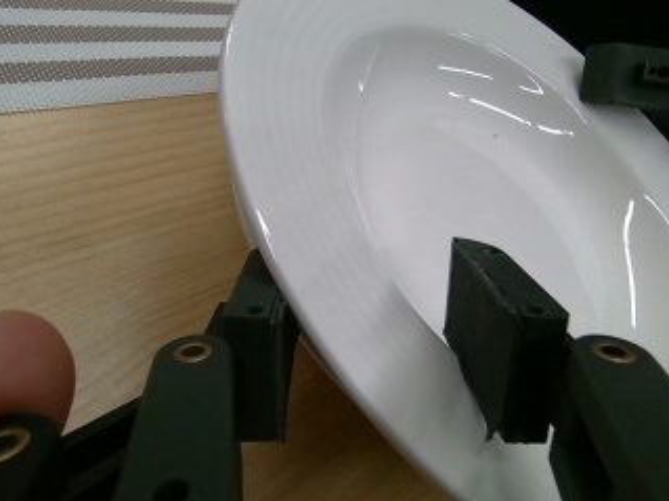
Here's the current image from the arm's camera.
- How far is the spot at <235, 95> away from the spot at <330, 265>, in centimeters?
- 4.0 centimeters
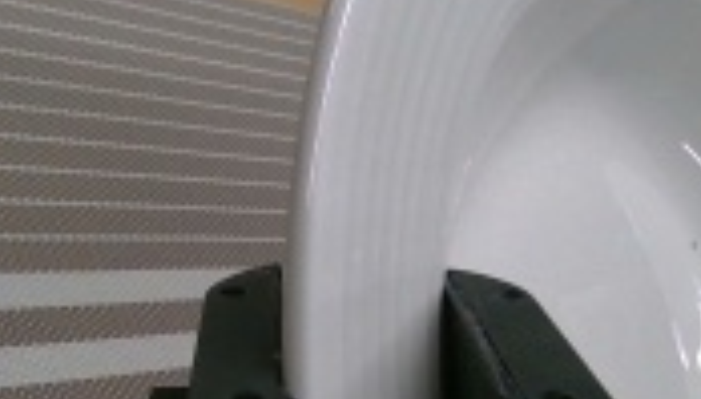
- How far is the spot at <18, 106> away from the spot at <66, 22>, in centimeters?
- 5.6 centimeters
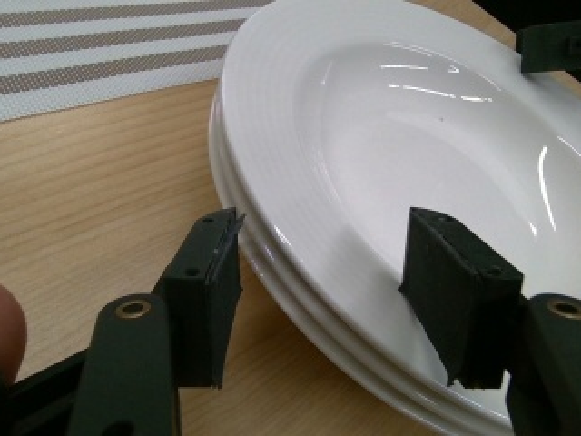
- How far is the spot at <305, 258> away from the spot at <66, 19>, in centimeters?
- 19.5 centimeters
